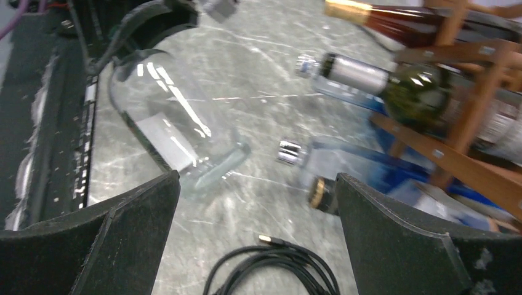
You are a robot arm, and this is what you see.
Q1. Trimming the image from the top edge downward, which of the wine bottle at [408, 24] or the silver cap at [289, 147] stays visible longer?
A1. the silver cap

Q2. If the photo is rotated 180 degrees, on which side of the wine bottle at [408, 24] does the silver cap at [289, 147] appear, right or left?
A2. right

Q3. After giving the photo a quarter turn to the right, is the gripper below or above the wine bottle at [408, 24]?
A3. above

